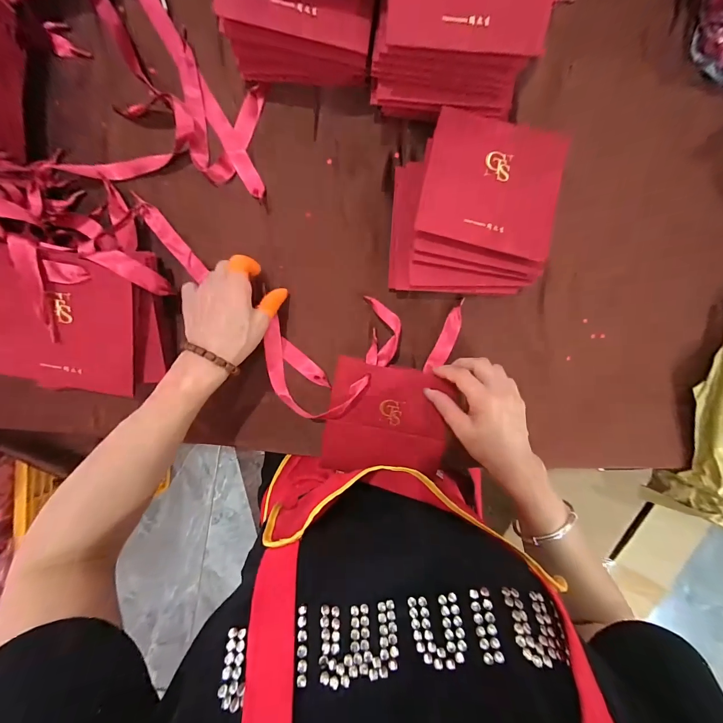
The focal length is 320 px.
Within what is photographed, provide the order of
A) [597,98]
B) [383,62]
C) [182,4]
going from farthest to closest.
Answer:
[597,98]
[182,4]
[383,62]

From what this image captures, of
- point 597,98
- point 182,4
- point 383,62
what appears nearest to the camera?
point 383,62

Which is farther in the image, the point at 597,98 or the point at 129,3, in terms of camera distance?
the point at 597,98

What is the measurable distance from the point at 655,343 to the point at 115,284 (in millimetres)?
589

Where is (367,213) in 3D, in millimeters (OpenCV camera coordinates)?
(7, -170, 364)

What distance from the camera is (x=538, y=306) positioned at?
1.258ft

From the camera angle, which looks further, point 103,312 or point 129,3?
point 129,3

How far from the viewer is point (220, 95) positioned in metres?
0.35

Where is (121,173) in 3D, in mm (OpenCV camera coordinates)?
(-260, -204, 344)

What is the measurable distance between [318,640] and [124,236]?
41.0cm

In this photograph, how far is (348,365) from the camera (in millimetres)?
348

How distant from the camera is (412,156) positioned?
0.37m

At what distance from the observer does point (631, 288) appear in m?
0.37

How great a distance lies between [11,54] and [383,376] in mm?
511

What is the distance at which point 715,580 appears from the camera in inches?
40.00

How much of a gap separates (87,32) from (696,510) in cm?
95.7

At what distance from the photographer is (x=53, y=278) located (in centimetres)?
29.4

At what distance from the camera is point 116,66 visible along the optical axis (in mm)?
355

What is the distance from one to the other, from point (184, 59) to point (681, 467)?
766 mm

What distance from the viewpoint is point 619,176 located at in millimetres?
382

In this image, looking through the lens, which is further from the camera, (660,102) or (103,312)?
(660,102)

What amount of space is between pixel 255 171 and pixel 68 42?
24.8cm

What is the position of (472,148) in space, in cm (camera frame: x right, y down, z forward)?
(11.5, -22.1, 32.8)
